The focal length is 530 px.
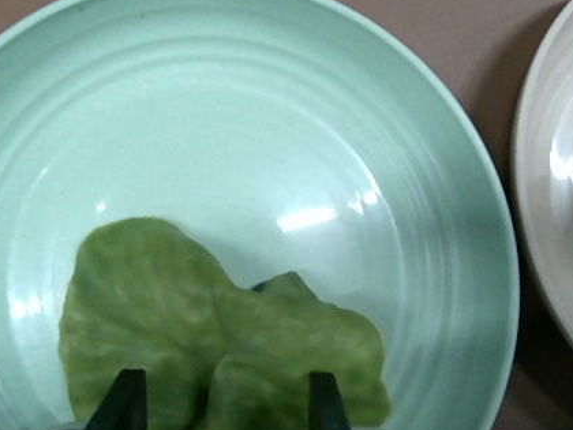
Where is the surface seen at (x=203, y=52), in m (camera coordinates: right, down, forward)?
(-0.029, -0.057, 0.184)

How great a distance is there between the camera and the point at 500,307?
0.181 metres

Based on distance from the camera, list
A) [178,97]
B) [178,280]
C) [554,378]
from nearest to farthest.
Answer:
1. [178,280]
2. [178,97]
3. [554,378]

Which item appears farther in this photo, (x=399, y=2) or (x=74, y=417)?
(x=399, y=2)

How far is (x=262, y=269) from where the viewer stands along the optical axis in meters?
0.184

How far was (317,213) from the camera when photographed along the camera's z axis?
19.1 centimetres

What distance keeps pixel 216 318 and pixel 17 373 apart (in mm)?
67

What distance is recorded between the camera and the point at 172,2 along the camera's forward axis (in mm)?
174

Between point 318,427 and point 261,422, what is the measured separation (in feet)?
0.097

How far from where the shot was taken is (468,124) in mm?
182

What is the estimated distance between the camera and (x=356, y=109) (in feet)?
0.634

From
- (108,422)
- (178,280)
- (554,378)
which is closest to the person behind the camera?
(108,422)

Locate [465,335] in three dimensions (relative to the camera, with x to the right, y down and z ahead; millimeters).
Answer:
(61, 41, 184)

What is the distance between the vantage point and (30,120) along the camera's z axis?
170 millimetres

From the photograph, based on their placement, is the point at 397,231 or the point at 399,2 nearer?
the point at 397,231

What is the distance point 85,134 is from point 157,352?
78 millimetres

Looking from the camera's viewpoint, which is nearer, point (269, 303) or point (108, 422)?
point (108, 422)

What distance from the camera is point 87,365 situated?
6.31 inches

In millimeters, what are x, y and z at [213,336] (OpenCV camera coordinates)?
(-23, 37, 162)

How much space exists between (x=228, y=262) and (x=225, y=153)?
0.127ft

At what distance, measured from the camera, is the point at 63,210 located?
0.572ft

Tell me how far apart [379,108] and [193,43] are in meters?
0.070
